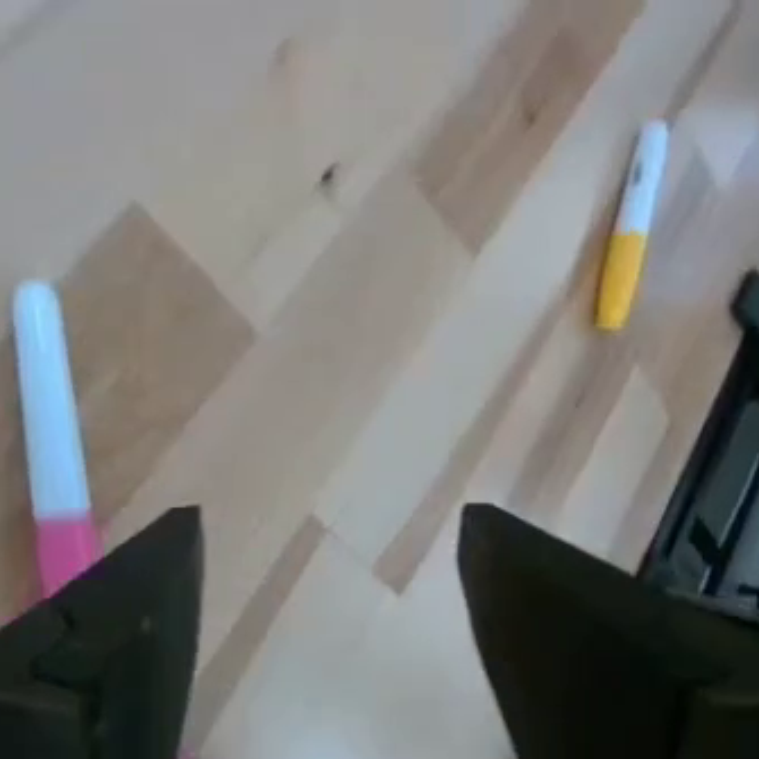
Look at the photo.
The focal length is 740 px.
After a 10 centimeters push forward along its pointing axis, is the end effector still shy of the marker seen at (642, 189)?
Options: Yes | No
Yes
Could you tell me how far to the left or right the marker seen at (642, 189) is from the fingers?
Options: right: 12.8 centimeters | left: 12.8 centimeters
right: 12.8 centimeters
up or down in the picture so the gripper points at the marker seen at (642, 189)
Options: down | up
up
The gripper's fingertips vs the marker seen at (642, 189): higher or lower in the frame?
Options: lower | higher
lower
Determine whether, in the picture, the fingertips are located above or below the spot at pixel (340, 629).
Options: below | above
above
